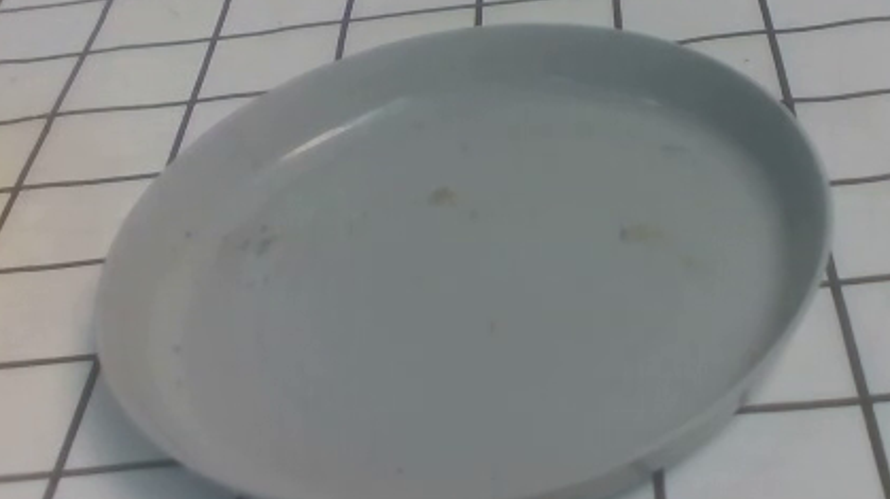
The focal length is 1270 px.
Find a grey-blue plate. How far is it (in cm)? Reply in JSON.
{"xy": [457, 294], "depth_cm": 33.4}
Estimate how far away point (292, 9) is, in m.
0.46
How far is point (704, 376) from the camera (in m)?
0.30
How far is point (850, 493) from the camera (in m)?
0.28
